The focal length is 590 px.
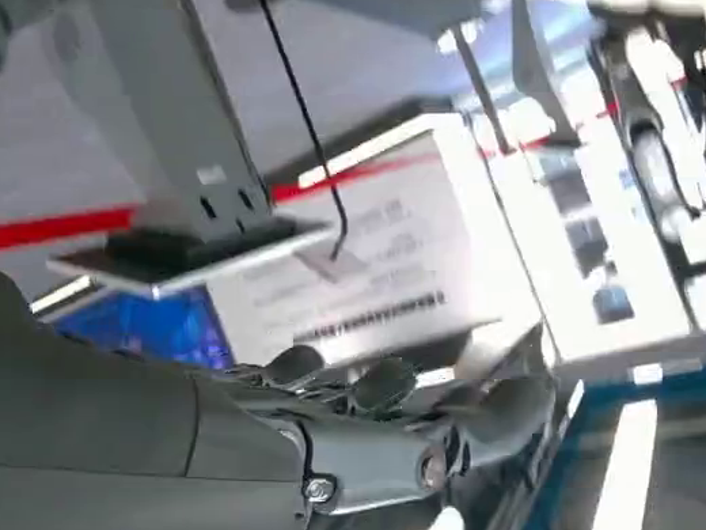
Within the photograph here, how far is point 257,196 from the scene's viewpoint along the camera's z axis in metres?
1.20

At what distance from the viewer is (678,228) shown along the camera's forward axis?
167.1cm

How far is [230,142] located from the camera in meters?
1.19

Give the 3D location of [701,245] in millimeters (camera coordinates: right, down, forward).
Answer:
(3086, -175, 5080)

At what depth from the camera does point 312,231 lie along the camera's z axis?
128.8cm

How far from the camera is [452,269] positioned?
537.7 cm

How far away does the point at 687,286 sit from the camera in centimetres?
517.2

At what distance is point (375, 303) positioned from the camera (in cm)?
563.7

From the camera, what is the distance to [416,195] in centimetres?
532.9

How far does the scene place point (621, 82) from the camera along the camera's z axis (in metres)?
1.68
